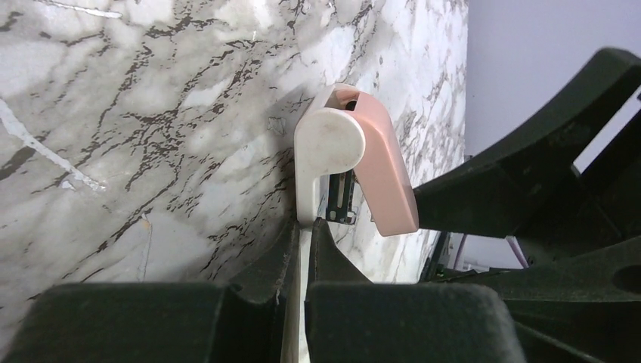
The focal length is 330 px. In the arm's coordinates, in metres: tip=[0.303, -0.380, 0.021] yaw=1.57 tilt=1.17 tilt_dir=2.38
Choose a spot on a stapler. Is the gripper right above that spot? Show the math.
Stapler: at (345, 143)
Where the gripper would land: (307, 226)
Gap right in the picture ≈ -0.017 m, after correcting for the viewing angle (in raw pixels, the point is right of the landing spot)
Gap up in the picture ≈ 0.038 m
Picture right, in the arm's axes = (cos(yaw), sin(yaw)) = (cos(1.57), sin(1.57)) = (0.001, 1.000)
Picture up, in the arm's axes = (-sin(yaw), cos(yaw)) = (-1.000, 0.001)
Move = gap right × picture right + gap up × picture up = -0.017 × (0.001, 1.000) + 0.038 × (-1.000, 0.001) = (-0.038, -0.017) m
Goal = tip + move = (0.303, -0.380) + (-0.038, -0.017) = (0.265, -0.397) m
Distance to move = √((-0.038)² + (-0.017)²) = 0.042 m
Lined up (within 0.02 m)? 0.042 ≥ 0.02, so no
